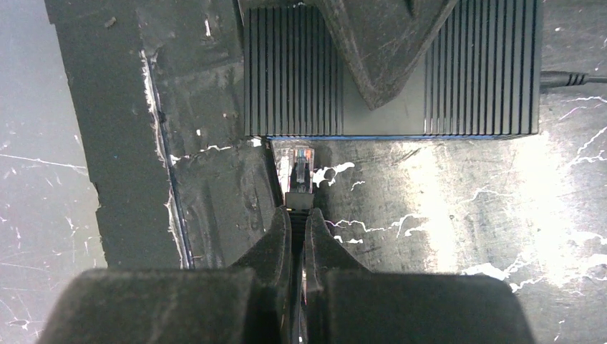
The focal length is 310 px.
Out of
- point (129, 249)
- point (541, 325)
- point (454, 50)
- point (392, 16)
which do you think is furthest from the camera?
point (129, 249)

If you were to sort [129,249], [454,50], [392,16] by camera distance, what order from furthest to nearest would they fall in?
[129,249] > [454,50] > [392,16]

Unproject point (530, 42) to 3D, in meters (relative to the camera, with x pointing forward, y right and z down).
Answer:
(0.135, 0.100, -0.058)

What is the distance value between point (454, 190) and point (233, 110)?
137 mm

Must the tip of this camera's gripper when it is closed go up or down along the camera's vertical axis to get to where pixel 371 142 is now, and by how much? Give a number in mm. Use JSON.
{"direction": "up", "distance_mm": 37}

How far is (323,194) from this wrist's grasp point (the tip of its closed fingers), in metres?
0.036

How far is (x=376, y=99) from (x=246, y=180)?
10.4 centimetres

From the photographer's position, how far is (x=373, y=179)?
0.580 ft

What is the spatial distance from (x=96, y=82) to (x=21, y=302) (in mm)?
160

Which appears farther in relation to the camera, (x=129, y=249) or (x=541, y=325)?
(x=129, y=249)

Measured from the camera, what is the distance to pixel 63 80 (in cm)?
20.1

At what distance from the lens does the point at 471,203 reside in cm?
17.0

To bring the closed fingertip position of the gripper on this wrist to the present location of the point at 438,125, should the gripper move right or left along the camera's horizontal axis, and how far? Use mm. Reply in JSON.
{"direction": "right", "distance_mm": 63}

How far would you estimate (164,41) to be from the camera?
193mm

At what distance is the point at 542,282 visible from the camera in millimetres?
167

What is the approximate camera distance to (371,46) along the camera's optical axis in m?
0.095

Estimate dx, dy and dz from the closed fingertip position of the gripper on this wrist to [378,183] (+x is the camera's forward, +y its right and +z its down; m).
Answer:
(0.027, 0.044, -0.014)

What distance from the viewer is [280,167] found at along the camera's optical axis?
18.4 cm

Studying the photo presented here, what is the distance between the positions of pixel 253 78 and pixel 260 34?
2.3 centimetres

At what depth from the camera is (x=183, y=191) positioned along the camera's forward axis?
7.68 inches

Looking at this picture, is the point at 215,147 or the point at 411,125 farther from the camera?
the point at 215,147

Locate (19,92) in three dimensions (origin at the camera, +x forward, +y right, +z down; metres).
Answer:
(0.206, -0.191, -0.056)

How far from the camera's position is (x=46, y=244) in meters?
0.207

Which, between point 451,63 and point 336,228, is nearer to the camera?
point 451,63

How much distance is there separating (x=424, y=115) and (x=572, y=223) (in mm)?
105

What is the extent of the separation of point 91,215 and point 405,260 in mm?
200

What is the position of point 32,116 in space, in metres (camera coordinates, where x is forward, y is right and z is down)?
(0.205, -0.182, -0.039)
